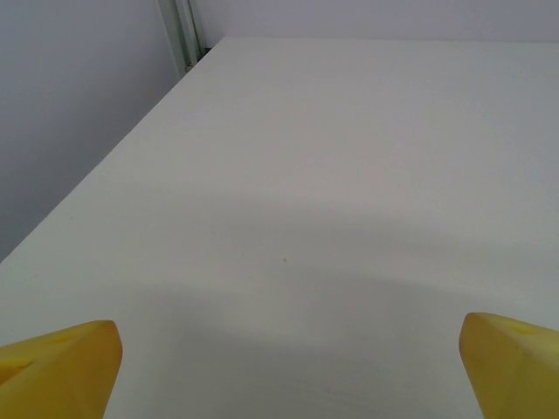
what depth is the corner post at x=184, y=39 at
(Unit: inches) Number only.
18.3
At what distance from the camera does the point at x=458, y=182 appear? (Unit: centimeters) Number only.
24.2
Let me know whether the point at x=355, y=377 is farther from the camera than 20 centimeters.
No.
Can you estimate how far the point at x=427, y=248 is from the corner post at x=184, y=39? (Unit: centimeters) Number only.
42.6
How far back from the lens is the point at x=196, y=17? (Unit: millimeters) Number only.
464
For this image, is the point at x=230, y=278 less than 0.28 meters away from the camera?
Yes.
